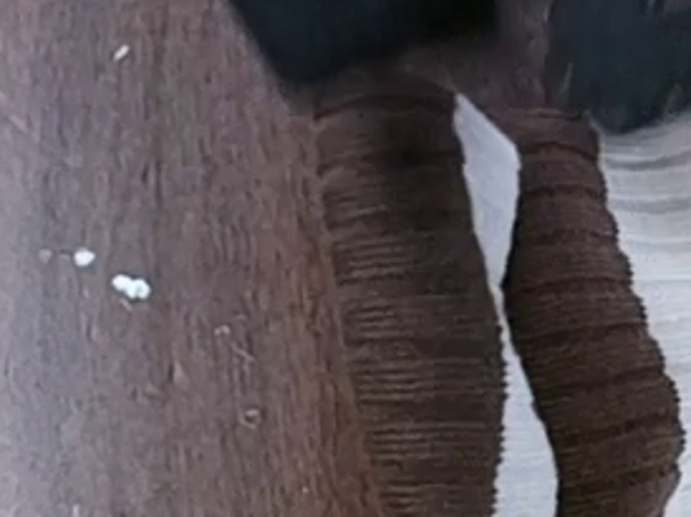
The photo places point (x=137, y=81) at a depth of 11.2cm.
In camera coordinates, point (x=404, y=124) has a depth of 9.6cm.
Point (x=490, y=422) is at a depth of 9.1cm.
